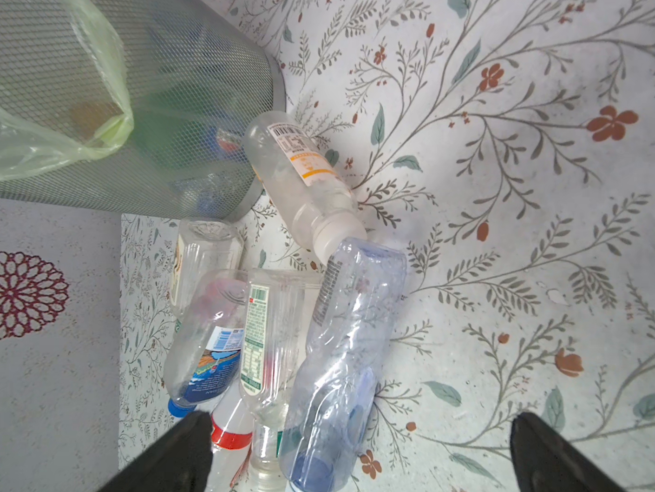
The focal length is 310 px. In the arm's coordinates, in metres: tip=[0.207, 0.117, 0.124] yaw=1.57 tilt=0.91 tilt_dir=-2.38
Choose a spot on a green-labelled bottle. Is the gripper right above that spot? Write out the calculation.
Green-labelled bottle: at (263, 338)
Spot straight below the gripper: (493, 367)
Error right in the image ~ -0.143 m
Error up in the image ~ 0.010 m
Image right, in the arm's axes = (cos(yaw), sin(yaw)) = (cos(1.57), sin(1.57)) = (0.001, 1.000)
Image up, in the arm's axes = (-sin(yaw), cos(yaw)) = (-1.000, 0.001)
Move = error right * image right + error up * image up = -0.143 * (0.001, 1.000) + 0.010 * (-1.000, 0.001) = (-0.010, -0.143) m
Goal = tip + move = (0.207, 0.117) + (-0.010, -0.143) = (0.197, -0.026) m
Distance to move = sqrt((-0.010)**2 + (-0.143)**2) = 0.143 m
Lined up (within 0.02 m)? 0.143 >= 0.02, so no
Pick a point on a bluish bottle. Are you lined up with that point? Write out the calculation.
Bluish bottle: at (344, 367)
Spot straight below the gripper: (493, 367)
Error right in the image ~ -0.075 m
Error up in the image ~ -0.003 m
Image right, in the arm's axes = (cos(yaw), sin(yaw)) = (cos(1.57), sin(1.57)) = (0.001, 1.000)
Image up, in the arm's axes = (-sin(yaw), cos(yaw)) = (-1.000, 0.001)
Move = error right * image right + error up * image up = -0.075 * (0.001, 1.000) + (-0.003) * (-1.000, 0.001) = (0.003, -0.075) m
Goal = tip + move = (0.207, 0.117) + (0.003, -0.075) = (0.210, 0.042) m
Distance to move = sqrt(0.003**2 + (-0.075)**2) = 0.075 m
Lined up (within 0.02 m)? 0.075 >= 0.02, so no
